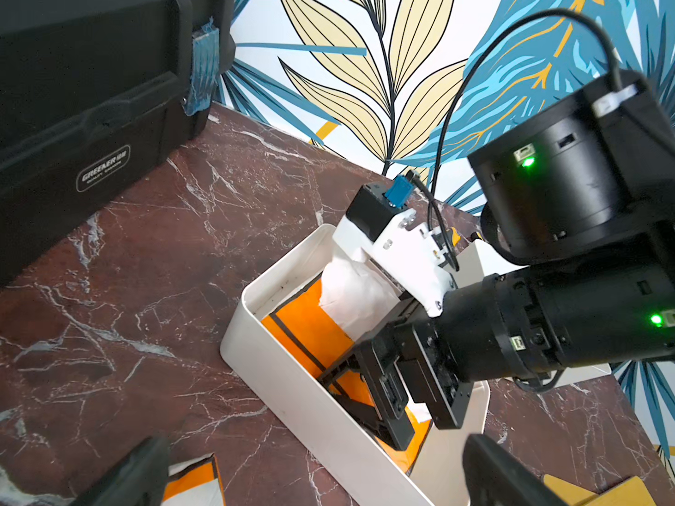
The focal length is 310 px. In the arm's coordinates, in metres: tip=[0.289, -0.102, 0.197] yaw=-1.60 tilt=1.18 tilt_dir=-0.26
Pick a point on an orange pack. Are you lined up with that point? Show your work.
Orange pack: at (304, 322)
Where the gripper would land, going straight down: (226, 480)
Offset right in the image ≈ 0.056 m
Offset up in the image ≈ 0.114 m
Image right, in the arm's axes = (cos(yaw), sin(yaw)) = (cos(-1.60), sin(-1.60)) = (-0.029, -1.000)
Image up, in the arm's axes = (-sin(yaw), cos(yaw)) = (1.000, -0.029)
Move = offset right × image right + offset up × image up = 0.056 × (-0.029, -1.000) + 0.114 × (1.000, -0.029) = (0.112, -0.059) m
New position = tip + move = (0.289, -0.102) + (0.112, -0.059) = (0.401, -0.161) m
Distance to move = √(0.112² + (-0.059)²) = 0.127 m
Lined up (within 0.02 m)? 0.127 ≥ 0.02, so no
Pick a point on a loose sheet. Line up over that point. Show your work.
Loose sheet: at (351, 293)
Where the gripper would land, going straight down: (226, 480)
Offset right in the image ≈ 0.087 m
Offset up in the image ≈ 0.135 m
Image right, in the arm's axes = (cos(yaw), sin(yaw)) = (cos(-1.60), sin(-1.60)) = (-0.029, -1.000)
Image up, in the arm's axes = (-sin(yaw), cos(yaw)) = (1.000, -0.029)
Move = offset right × image right + offset up × image up = 0.087 × (-0.029, -1.000) + 0.135 × (1.000, -0.029) = (0.132, -0.091) m
New position = tip + move = (0.289, -0.102) + (0.132, -0.091) = (0.421, -0.193) m
Distance to move = √(0.132² + (-0.091)²) = 0.160 m
Already lined up (within 0.02 m)? 0.160 ≥ 0.02, so no
